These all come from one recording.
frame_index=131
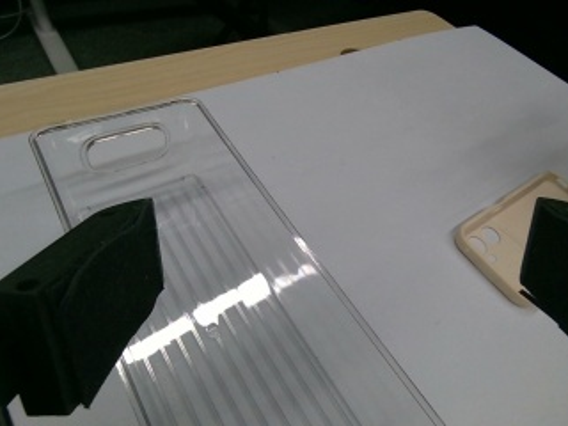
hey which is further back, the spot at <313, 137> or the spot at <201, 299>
the spot at <313, 137>
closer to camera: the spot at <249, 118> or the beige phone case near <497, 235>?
the beige phone case near <497, 235>
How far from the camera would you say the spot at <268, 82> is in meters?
0.413 m
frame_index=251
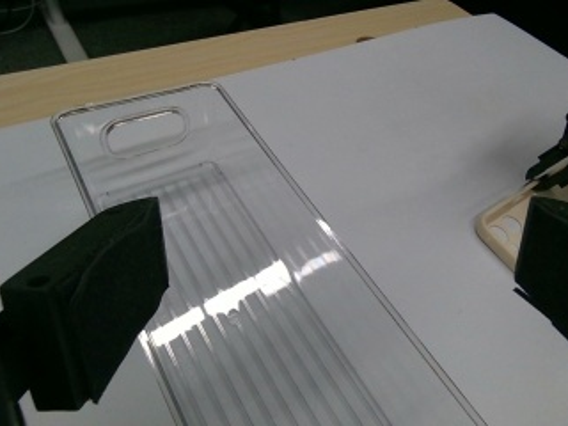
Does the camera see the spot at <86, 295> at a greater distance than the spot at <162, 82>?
no
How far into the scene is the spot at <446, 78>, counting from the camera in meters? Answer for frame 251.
0.440 m
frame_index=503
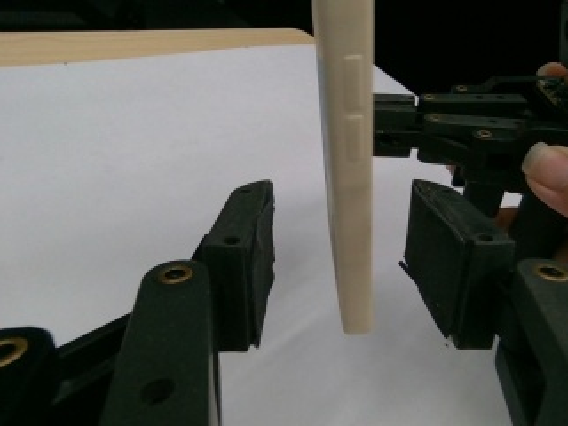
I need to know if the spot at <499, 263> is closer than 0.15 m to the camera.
yes
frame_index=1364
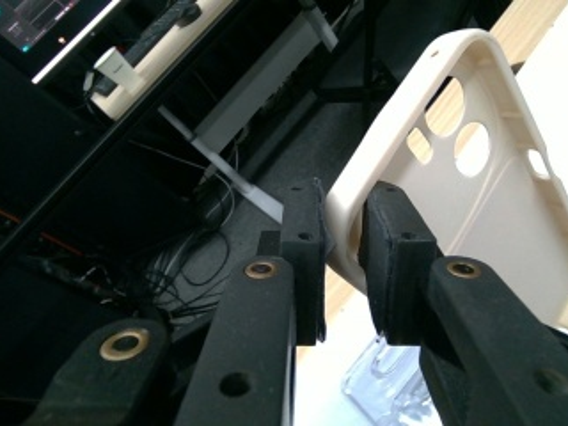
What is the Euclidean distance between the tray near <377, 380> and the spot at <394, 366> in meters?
0.020 m
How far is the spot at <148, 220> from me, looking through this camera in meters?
1.706 m
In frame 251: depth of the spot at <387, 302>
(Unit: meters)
0.256 m
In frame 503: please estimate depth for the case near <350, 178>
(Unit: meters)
0.106 m
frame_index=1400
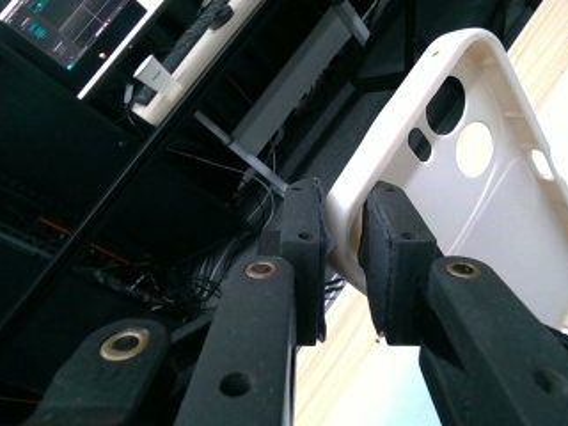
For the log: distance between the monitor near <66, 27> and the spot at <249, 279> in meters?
1.432 m
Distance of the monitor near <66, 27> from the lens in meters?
1.215 m
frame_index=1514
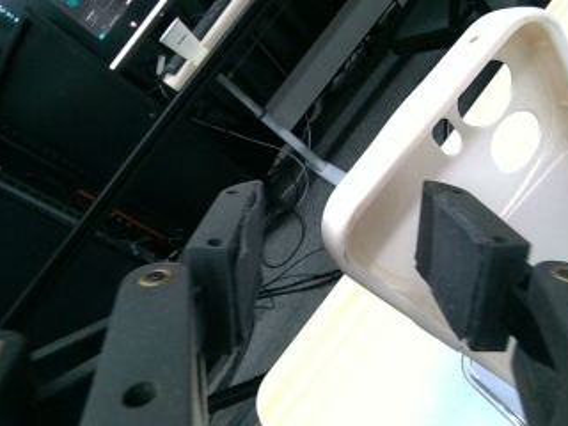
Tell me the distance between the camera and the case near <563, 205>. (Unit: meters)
0.126 m
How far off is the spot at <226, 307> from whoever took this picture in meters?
0.082 m
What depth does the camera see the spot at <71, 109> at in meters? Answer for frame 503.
0.320 m
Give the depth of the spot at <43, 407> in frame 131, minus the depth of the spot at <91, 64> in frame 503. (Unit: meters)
-0.304 m
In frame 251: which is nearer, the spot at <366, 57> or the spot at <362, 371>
the spot at <362, 371>
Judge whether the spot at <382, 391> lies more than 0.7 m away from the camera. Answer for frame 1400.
no
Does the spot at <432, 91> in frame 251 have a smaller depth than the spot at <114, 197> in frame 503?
no
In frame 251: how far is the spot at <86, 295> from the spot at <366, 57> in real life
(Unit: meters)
0.444 m
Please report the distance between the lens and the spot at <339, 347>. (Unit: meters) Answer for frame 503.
0.233 m
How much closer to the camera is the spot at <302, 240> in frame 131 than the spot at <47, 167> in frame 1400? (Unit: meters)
1.126 m
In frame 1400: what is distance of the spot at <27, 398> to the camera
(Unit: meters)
1.075 m
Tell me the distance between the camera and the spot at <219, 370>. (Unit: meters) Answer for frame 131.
0.228 m
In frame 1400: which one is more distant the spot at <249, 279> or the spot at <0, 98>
the spot at <0, 98>
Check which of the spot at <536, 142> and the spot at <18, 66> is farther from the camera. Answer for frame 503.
the spot at <18, 66>
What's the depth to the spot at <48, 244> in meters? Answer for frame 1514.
1.162 m
